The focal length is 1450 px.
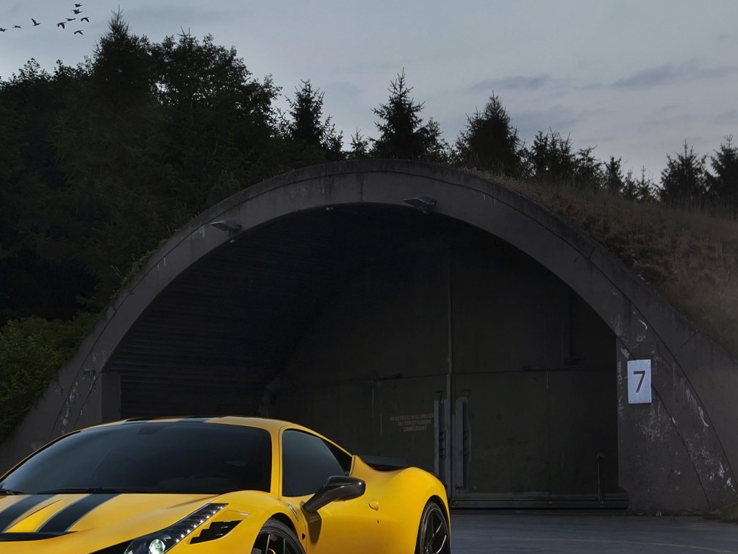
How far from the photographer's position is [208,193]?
212ft

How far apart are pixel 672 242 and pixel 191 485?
2173cm

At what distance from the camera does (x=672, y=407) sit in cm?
2424

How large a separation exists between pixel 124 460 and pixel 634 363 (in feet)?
58.3

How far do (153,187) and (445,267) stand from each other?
36.0 meters

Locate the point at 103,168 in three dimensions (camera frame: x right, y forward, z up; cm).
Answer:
(-1299, 7077, 528)

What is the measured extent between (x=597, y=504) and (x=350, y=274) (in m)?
8.84

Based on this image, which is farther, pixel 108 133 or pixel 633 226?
pixel 108 133

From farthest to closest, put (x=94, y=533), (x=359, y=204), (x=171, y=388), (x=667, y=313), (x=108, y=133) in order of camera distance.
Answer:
(x=108, y=133) → (x=171, y=388) → (x=359, y=204) → (x=667, y=313) → (x=94, y=533)

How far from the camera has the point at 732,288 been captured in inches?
1062

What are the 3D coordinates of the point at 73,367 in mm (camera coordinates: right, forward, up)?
(-6953, 34018, -2129)

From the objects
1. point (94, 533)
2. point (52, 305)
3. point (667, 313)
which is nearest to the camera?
point (94, 533)

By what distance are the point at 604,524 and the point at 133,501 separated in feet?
51.0

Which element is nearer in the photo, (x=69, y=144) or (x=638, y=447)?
(x=638, y=447)

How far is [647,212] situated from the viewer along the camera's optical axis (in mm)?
29859

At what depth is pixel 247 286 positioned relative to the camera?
33.0 metres

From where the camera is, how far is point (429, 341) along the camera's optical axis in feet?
107

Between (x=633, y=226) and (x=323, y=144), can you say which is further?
(x=323, y=144)

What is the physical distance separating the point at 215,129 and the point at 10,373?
32261 mm

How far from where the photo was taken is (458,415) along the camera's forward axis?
1252 inches

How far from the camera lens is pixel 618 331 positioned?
2487cm

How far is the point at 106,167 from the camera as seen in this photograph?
7090 cm

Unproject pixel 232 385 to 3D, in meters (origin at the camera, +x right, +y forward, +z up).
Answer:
(-3.32, 35.31, -2.65)
